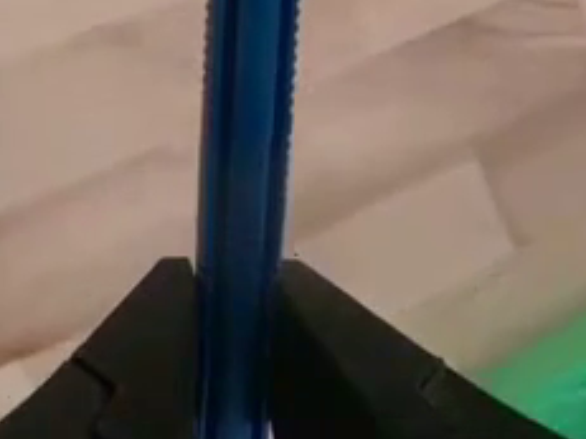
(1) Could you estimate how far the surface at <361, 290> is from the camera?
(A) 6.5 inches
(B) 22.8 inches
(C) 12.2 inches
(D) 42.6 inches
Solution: (C)
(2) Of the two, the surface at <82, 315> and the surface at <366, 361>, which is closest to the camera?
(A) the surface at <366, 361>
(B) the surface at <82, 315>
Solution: (A)
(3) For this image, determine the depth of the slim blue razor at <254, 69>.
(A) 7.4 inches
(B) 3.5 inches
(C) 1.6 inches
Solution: (B)
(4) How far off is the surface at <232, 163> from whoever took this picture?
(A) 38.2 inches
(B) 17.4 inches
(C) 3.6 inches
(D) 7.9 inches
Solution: (C)
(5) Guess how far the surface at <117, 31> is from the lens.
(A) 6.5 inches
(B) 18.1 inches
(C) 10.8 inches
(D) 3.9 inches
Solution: (C)
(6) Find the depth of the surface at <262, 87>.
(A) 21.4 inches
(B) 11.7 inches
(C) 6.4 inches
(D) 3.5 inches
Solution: (D)
